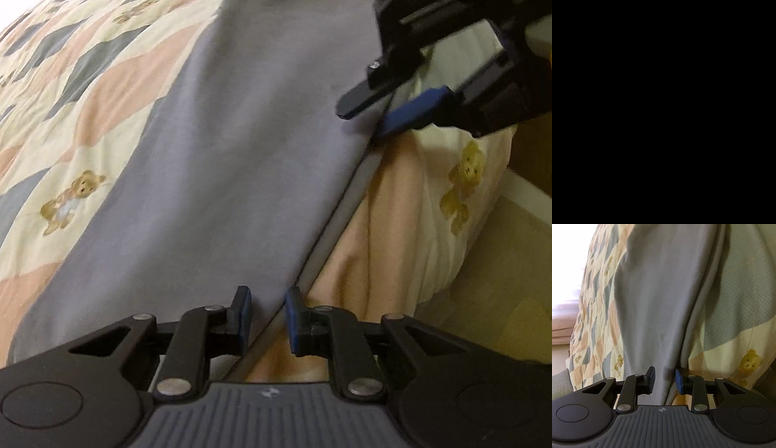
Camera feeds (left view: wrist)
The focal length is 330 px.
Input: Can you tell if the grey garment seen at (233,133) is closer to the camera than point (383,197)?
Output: No.
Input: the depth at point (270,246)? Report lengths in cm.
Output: Close to 17.2 cm.
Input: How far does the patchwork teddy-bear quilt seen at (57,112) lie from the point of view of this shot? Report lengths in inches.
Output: It's about 13.6 in away.
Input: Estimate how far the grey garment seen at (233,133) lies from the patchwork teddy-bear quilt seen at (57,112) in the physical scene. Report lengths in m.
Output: About 0.309 m.
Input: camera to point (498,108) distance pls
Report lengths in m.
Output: Roughly 0.141 m.
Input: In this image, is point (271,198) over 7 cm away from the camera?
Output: Yes.
